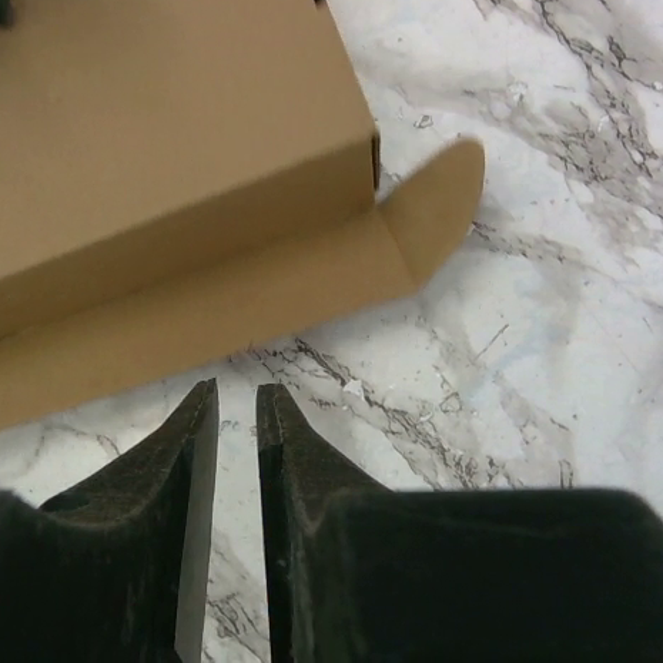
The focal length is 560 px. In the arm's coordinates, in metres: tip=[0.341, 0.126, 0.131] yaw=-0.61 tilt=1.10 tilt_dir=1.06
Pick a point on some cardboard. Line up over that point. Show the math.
Cardboard: pixel (69, 207)
Where the gripper would land: (293, 412)
Gap right in the image ≈ -0.083 m
Gap up in the image ≈ 0.081 m
Image right, in the arm's axes = (cos(yaw), sin(yaw)) = (cos(-0.61), sin(-0.61)) = (0.820, -0.573)
Image up, in the arm's axes = (-sin(yaw), cos(yaw)) = (0.573, 0.820)
Move = gap right × image right + gap up × image up = -0.083 × (0.820, -0.573) + 0.081 × (0.573, 0.820) = (-0.022, 0.114) m
Goal = tip + move = (0.341, 0.126) + (-0.022, 0.114) = (0.319, 0.240) m
Length of the move = √((-0.022)² + 0.114²) = 0.116 m
Lined up to begin with (within 0.02 m)? 0.116 ≥ 0.02, so no
